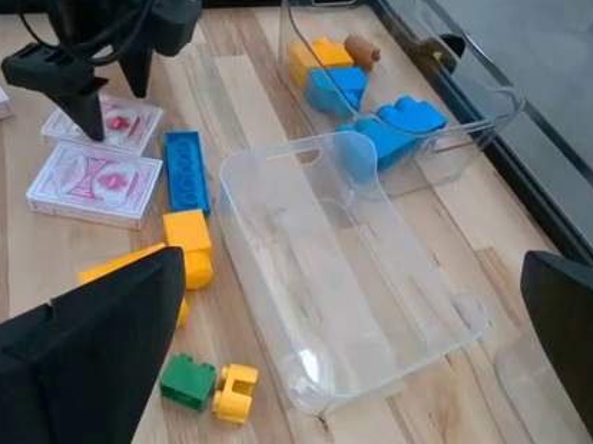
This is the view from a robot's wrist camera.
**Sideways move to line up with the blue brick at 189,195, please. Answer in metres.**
0.119 metres to the left, approximately.

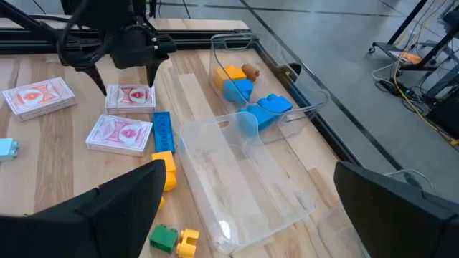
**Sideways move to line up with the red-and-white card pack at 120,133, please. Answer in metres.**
0.199 metres to the left, approximately.

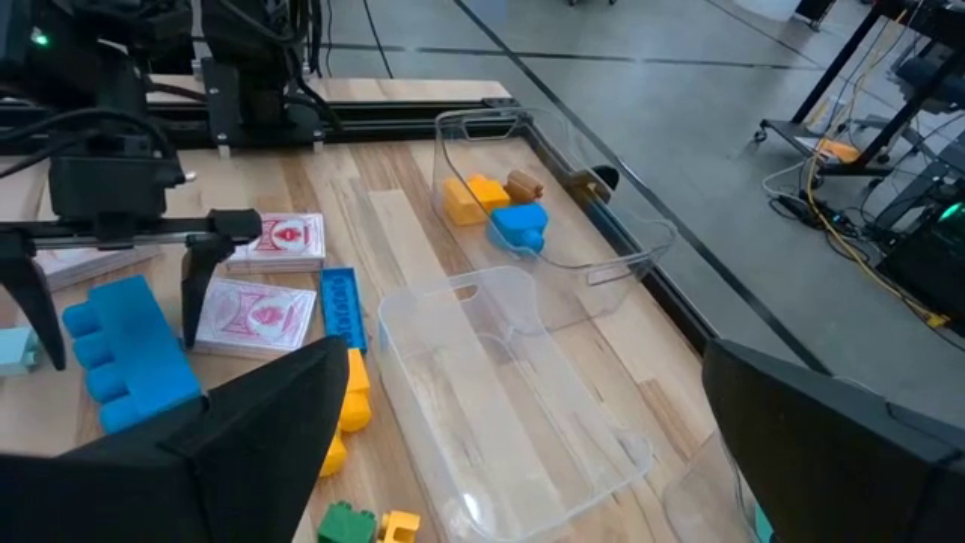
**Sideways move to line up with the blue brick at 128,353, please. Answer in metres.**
0.264 metres to the left, approximately.

